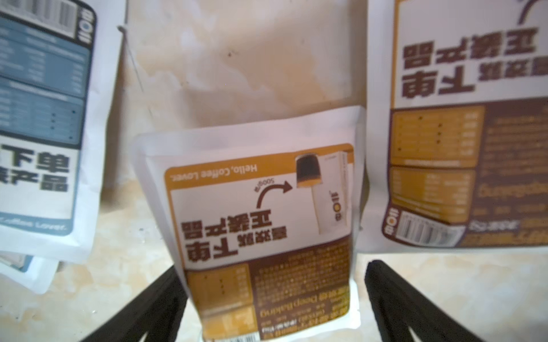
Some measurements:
Question: Work out how far left or right the brown bag at <267, 222> is from the claw. [centimeters] Leave out the unit. Use signs: + is right.
Answer: -0.4

Question: What vertical correction in the tool frame aligns the tool tip with the brown bag at <267, 222>? [centimeters] Leave out the unit. Count up as positive.
Answer: +3.6

